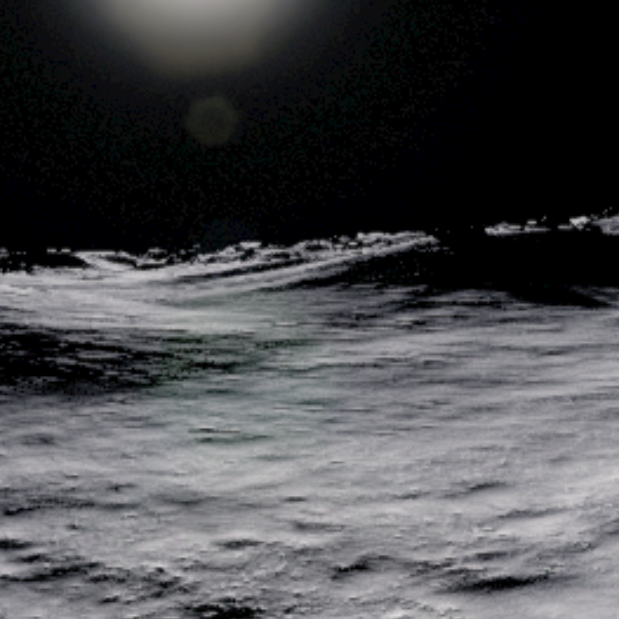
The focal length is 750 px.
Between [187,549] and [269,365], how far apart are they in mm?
10269

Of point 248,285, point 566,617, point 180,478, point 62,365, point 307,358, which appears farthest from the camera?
point 248,285

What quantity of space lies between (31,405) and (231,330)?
8748mm

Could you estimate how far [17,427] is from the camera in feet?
45.6

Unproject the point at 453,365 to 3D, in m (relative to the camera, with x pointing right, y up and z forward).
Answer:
(3.10, -1.13, 18.03)

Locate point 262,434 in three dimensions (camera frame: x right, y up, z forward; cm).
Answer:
(-88, -198, 1308)

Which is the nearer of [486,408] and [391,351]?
[486,408]

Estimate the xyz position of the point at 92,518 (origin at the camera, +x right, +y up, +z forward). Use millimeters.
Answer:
(-2744, -2530, 9660)

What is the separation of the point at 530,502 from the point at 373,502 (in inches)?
69.3

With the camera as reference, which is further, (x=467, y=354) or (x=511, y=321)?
(x=511, y=321)

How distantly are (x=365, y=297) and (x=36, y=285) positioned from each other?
25663 mm

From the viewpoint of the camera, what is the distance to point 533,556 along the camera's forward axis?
7.76m

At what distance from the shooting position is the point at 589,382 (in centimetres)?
1547

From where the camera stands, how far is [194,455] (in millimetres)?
12035

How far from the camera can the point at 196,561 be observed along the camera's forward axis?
8.29 m

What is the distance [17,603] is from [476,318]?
19.2 meters

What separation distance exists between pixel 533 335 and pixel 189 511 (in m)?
14.2

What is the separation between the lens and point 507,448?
1150cm

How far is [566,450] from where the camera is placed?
1119 centimetres

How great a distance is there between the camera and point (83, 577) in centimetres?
800

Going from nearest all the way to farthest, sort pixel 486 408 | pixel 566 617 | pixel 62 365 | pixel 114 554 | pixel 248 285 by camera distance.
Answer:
pixel 566 617 < pixel 114 554 < pixel 486 408 < pixel 62 365 < pixel 248 285

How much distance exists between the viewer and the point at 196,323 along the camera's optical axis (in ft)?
81.8

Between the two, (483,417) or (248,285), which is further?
(248,285)
